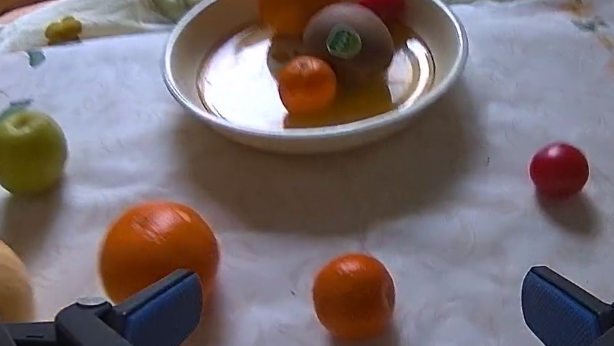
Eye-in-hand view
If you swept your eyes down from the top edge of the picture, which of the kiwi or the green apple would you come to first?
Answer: The kiwi
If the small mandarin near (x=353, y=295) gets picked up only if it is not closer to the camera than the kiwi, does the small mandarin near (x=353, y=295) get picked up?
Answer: No
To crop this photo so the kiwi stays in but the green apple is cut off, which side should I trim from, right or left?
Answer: Left
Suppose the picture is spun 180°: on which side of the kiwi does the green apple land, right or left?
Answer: Right
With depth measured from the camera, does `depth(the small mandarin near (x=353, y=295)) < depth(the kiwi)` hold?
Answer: Yes
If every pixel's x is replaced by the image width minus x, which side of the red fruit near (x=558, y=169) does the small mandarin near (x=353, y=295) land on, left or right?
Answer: Right
